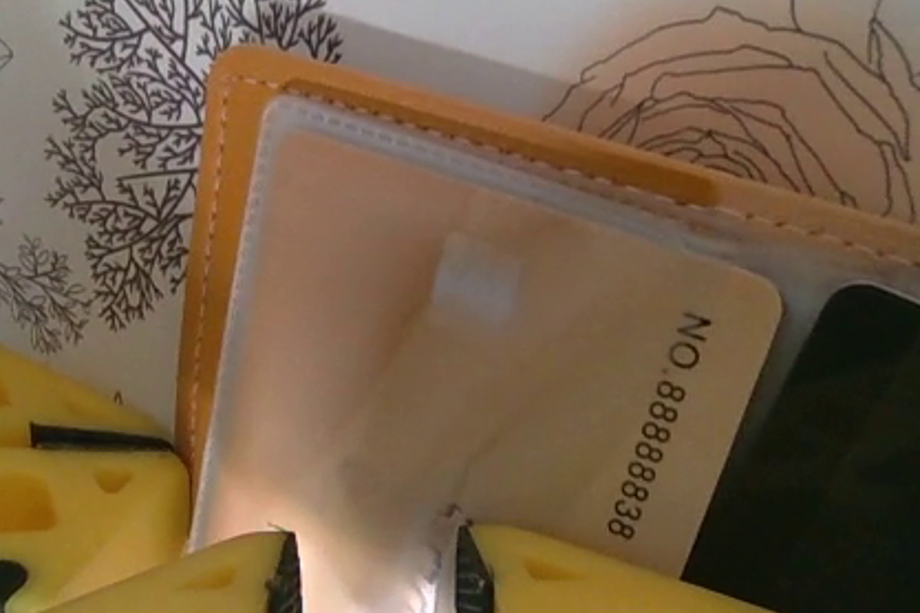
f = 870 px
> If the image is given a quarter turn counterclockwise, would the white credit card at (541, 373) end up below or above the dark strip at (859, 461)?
below
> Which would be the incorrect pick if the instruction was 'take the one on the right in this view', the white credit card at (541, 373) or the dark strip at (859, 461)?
the white credit card
